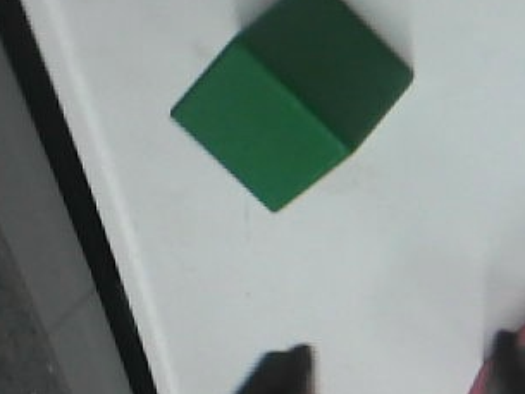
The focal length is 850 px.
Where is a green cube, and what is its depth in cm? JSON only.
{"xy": [300, 86], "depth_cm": 24.3}
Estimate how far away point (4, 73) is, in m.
0.345
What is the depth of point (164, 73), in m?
0.336
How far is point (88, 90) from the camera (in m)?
0.363
